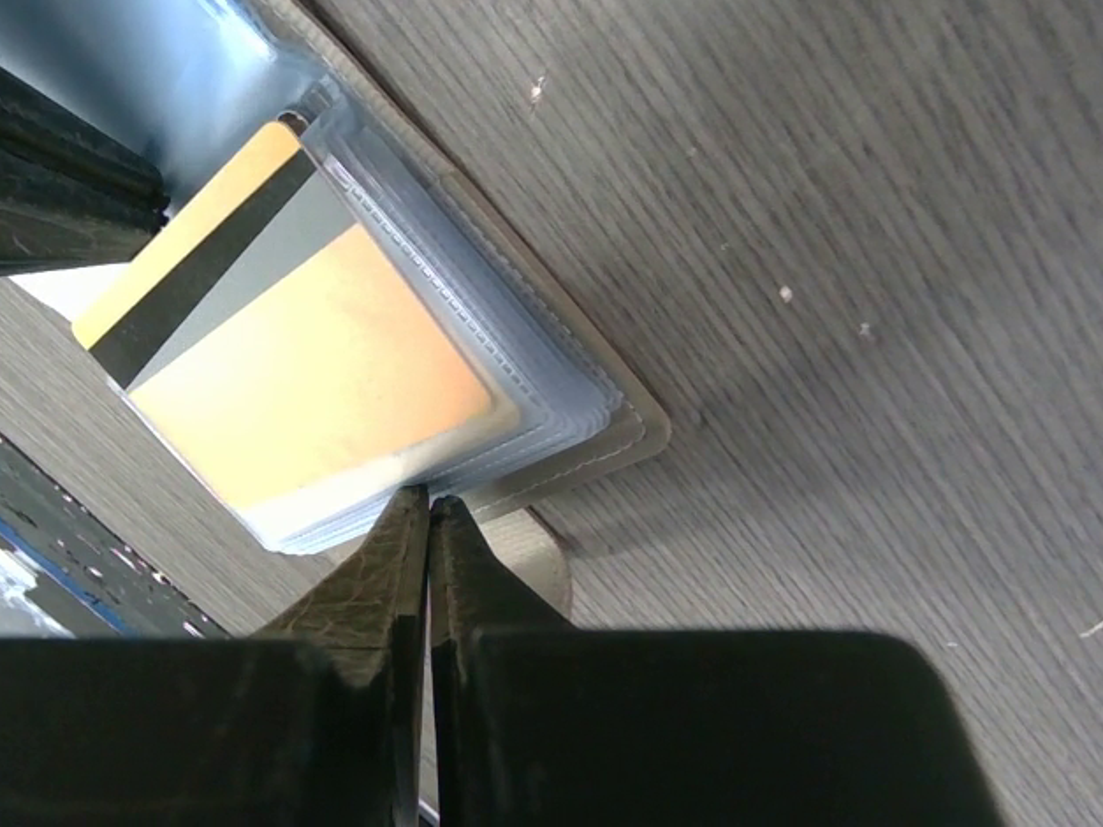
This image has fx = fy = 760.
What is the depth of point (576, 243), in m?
0.115
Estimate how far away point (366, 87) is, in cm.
11.1
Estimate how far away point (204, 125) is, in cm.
12.4
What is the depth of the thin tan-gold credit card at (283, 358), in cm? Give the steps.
Physical span ≈ 5.5 cm
Edges: (173, 220), (367, 463)
Span in the image = sqrt((367 - 173)^2 + (463 - 220)^2) = 311 px
Depth = focal length * physical span / span in the image = 760 * 5.5 / 311 = 13.4 cm
